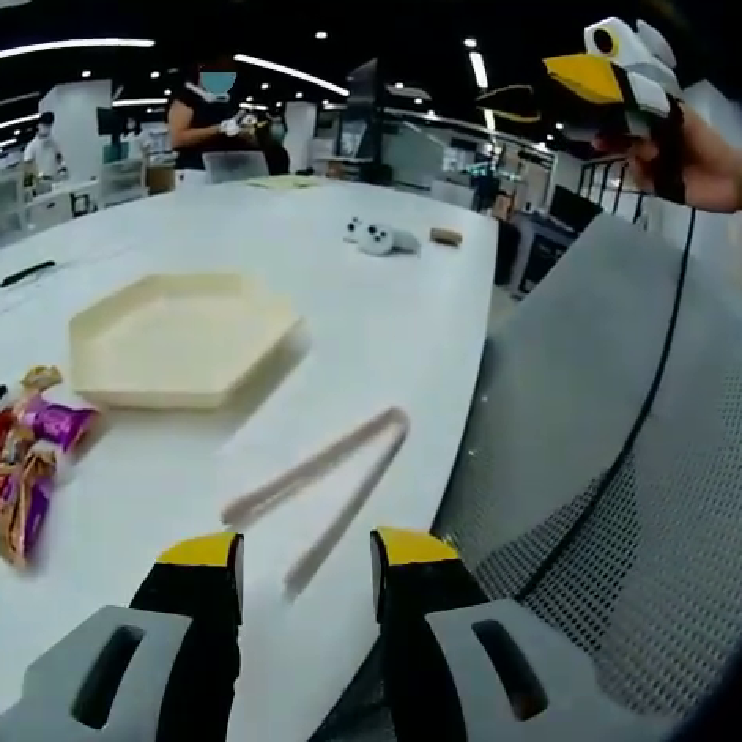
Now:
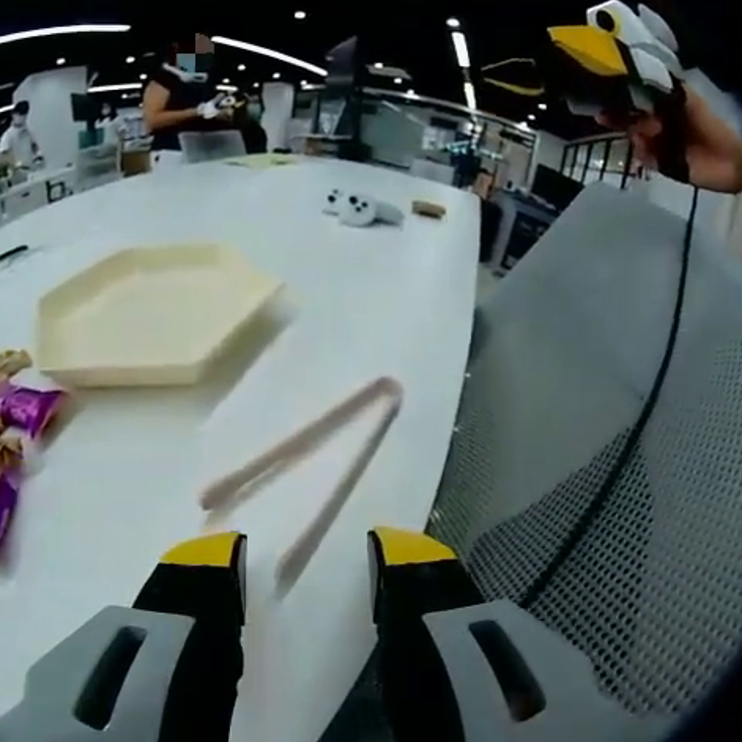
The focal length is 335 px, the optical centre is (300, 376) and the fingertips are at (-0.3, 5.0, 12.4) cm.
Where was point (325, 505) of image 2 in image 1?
[333, 522]
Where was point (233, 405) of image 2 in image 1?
[253, 430]
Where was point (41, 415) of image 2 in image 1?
[73, 431]
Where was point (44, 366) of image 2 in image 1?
[77, 386]
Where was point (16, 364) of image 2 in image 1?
[47, 380]
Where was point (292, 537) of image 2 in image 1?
[302, 549]
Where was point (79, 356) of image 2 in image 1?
[109, 378]
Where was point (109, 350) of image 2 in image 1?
[137, 373]
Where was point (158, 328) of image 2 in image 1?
[183, 354]
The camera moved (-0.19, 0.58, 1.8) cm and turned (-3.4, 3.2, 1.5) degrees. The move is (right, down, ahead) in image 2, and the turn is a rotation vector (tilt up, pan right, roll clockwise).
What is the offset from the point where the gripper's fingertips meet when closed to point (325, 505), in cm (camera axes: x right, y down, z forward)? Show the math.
In image 1: (333, 522)
Lens distortion: small
Corrected for the turn = (333, 522) rotated by (3.4, -3.2, -1.5) degrees = (317, 498)
Parallax in x = 317 - 325 = -8 px, too small to triangulate
Estimated depth ≈ 15.9 cm
Right of the camera ≈ 1.2 cm
Down from the camera ≈ 6.5 cm
Offset = (right, down, depth) - fingertips = (1.2, 6.5, 15.9) - (-0.3, 5.0, 12.4) = (1.5, 1.5, 3.5) cm
If I closed now, would that point be between the fingertips? no
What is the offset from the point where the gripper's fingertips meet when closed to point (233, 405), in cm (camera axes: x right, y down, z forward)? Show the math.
In image 1: (253, 430)
Lens distortion: small
Corrected for the turn = (253, 430) rotated by (3.4, -3.2, -1.5) degrees = (235, 412)
Parallax in y = 412 - 405 = 7 px, too small to triangulate
Estimated depth ≈ 20.3 cm
Right of the camera = (x - centre x) · depth / focal length = (233 - 300) · 20.3 / 335 = -4.1 cm
Down from the camera = (y - centre y) · depth / focal length = (405 - 376) · 20.3 / 335 = 1.8 cm
Offset = (right, down, depth) - fingertips = (-4.1, 1.8, 20.3) - (-0.3, 5.0, 12.4) = (-3.8, -3.2, 7.9) cm
If I closed now, would that point be between the fingertips? no
